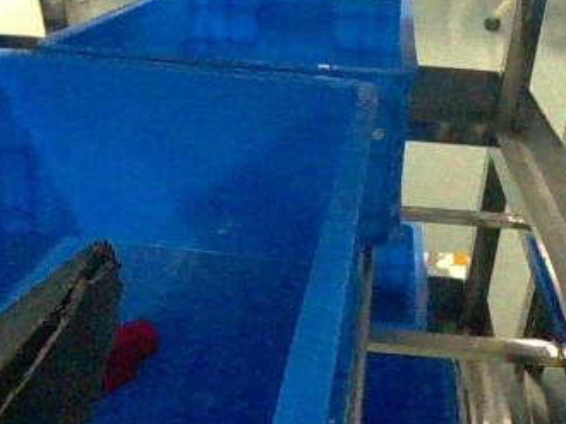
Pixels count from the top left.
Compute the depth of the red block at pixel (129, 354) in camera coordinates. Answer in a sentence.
The red block at pixel (129, 354) sits about 434 millimeters away.
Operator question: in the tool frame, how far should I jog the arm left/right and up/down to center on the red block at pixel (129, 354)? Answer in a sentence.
To center the red block at pixel (129, 354) on the tool axis, the gripper moves 147 millimeters to the left and 278 millimeters down.
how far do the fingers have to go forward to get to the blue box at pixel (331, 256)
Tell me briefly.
About 143 millimeters.
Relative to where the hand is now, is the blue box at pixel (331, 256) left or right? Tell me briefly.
Left, I think.
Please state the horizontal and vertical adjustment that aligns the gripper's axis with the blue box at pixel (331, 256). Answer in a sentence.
To center the blue box at pixel (331, 256) on the tool axis, the gripper moves 15 millimeters to the left and 125 millimeters down.
